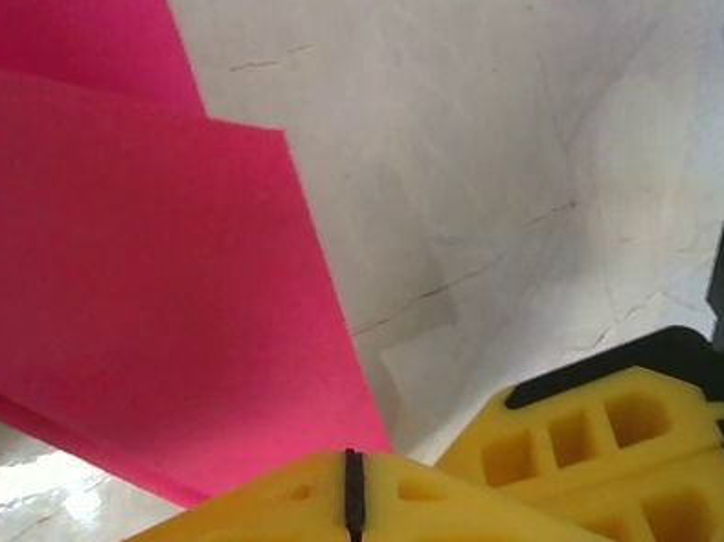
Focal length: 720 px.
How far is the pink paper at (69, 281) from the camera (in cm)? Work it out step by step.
Real size: about 4.6 cm
Endpoints: (37, 433), (110, 96)
Size in the image = sqrt((110 - 37)^2 + (433 - 96)^2) = 345 px
Distance = focal length * real size / size in the image = 720 * 4.6 / 345 = 9.6 cm
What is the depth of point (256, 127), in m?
0.113
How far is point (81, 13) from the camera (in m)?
0.090
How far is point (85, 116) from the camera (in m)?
0.090
